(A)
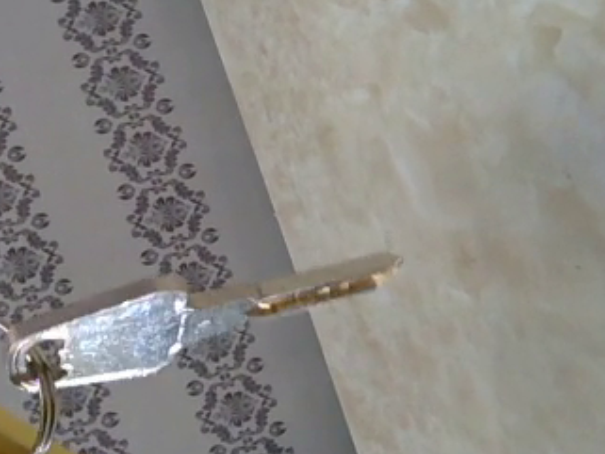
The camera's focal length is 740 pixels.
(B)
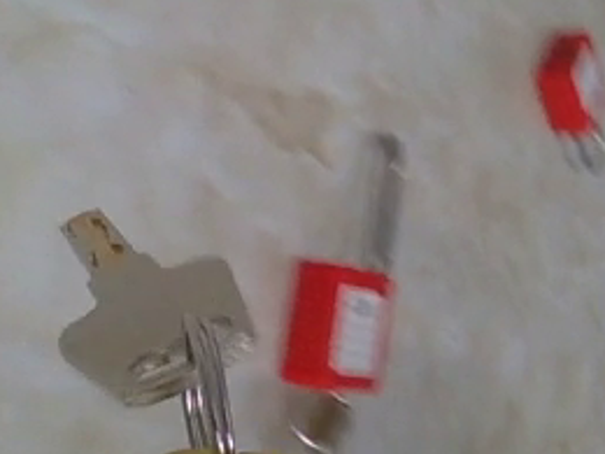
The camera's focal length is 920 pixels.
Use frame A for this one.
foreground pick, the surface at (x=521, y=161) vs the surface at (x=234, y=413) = the surface at (x=521, y=161)
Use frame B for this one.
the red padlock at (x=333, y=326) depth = 332 millimeters
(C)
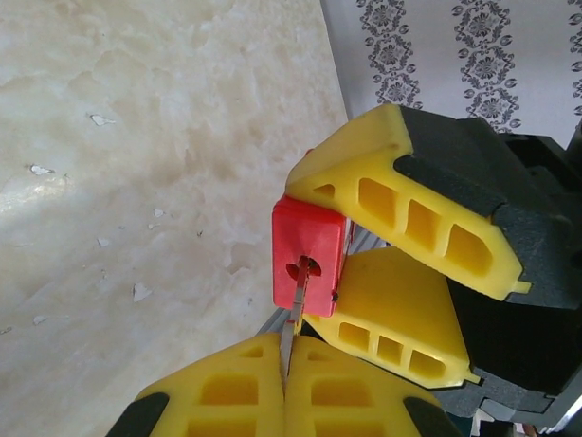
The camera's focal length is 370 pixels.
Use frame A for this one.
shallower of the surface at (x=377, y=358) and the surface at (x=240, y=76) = the surface at (x=377, y=358)
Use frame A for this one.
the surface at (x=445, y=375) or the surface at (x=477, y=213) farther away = the surface at (x=445, y=375)
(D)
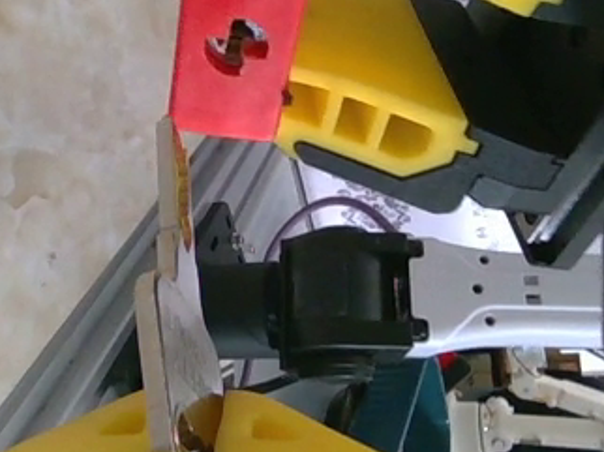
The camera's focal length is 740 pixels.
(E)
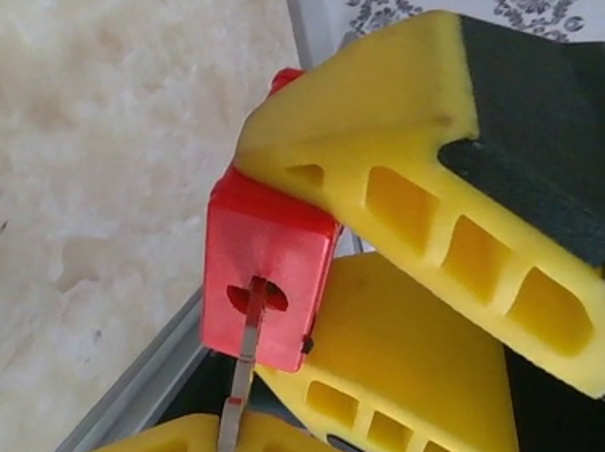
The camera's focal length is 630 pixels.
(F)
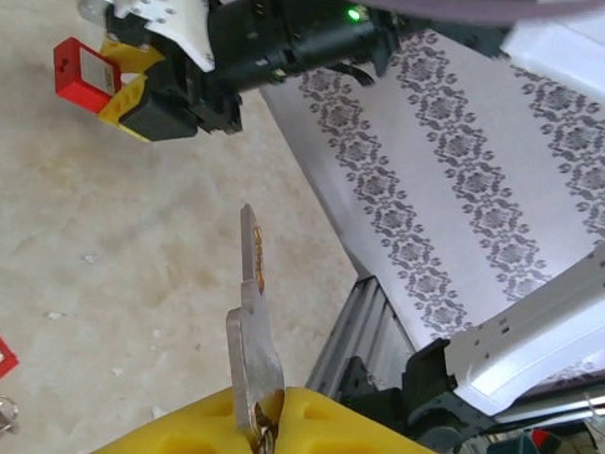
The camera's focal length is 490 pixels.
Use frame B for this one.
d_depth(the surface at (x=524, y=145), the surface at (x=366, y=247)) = 116 millimeters
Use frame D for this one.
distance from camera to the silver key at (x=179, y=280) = 87 millimeters
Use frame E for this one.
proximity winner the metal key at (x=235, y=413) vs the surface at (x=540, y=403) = the metal key at (x=235, y=413)
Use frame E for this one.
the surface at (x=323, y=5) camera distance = 634 millimeters
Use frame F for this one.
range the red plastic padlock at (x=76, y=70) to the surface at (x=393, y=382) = 570 millimeters
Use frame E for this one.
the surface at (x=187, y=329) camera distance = 417 millimeters
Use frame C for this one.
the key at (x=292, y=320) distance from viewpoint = 90 millimeters
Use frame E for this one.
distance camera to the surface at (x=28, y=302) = 288 millimeters
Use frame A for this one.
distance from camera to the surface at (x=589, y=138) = 218 millimeters
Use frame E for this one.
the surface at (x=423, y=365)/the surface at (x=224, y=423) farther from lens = the surface at (x=423, y=365)
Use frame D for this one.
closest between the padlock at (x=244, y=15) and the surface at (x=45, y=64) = the padlock at (x=244, y=15)
